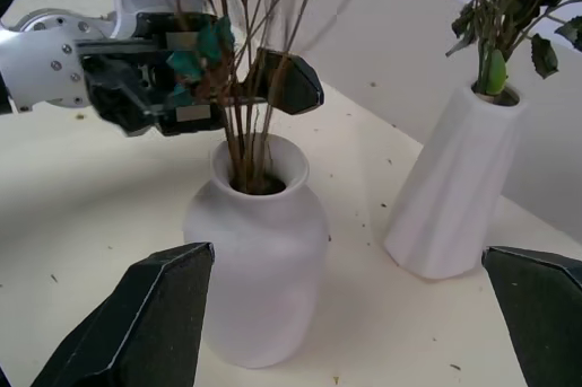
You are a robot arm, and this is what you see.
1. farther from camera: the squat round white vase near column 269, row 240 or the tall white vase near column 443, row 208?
The tall white vase
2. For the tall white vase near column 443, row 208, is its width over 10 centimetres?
No
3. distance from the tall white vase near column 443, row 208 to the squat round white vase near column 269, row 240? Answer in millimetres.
152 millimetres
